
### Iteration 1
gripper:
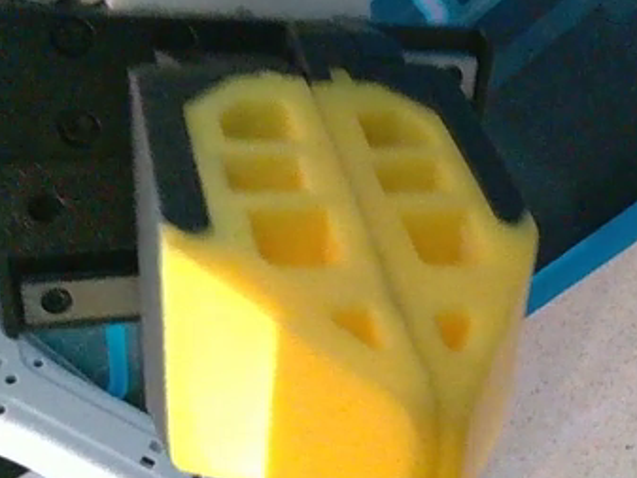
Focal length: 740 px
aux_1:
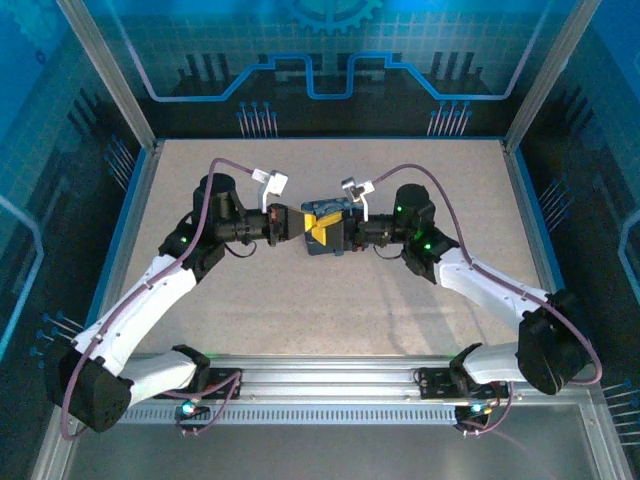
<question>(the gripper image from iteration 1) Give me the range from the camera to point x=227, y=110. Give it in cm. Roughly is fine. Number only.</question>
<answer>11</answer>

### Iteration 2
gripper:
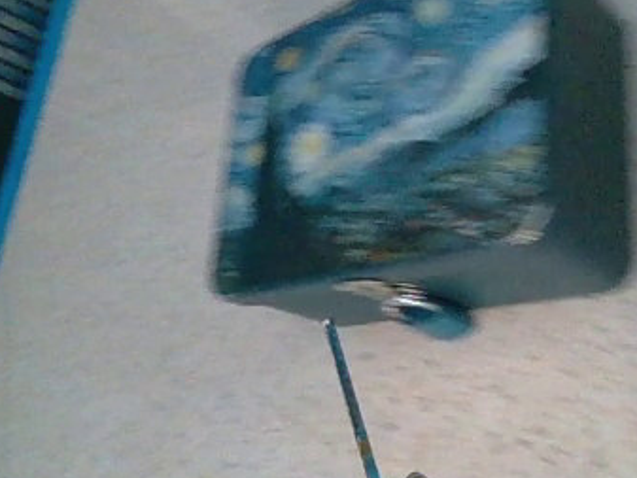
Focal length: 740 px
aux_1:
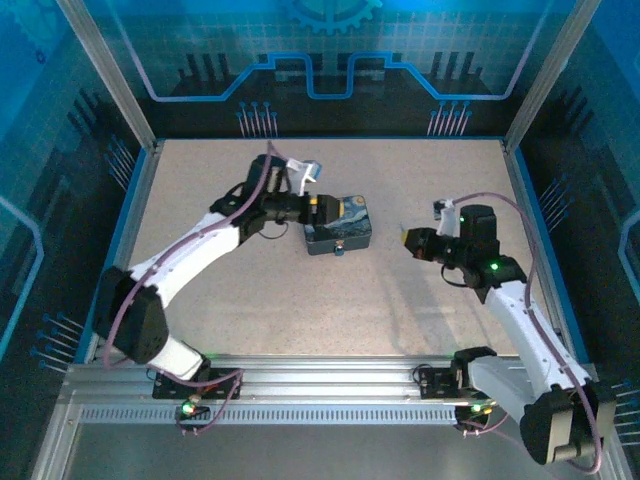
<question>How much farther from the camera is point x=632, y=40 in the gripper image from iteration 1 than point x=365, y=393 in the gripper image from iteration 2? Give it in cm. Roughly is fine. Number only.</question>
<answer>28</answer>
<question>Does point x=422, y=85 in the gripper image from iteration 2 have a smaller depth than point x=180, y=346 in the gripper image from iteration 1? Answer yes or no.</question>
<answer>No</answer>
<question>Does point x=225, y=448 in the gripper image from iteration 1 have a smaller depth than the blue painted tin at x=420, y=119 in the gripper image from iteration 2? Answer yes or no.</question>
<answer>Yes</answer>
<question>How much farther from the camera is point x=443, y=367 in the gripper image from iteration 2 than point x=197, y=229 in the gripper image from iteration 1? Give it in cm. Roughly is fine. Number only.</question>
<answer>24</answer>
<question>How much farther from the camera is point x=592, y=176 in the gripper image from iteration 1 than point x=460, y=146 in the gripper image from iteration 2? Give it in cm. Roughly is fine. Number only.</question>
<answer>43</answer>
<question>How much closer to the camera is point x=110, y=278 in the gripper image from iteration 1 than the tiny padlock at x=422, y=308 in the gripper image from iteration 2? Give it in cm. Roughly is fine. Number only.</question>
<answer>15</answer>
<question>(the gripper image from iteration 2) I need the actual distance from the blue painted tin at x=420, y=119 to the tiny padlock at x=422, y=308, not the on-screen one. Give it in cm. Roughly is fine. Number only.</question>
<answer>8</answer>
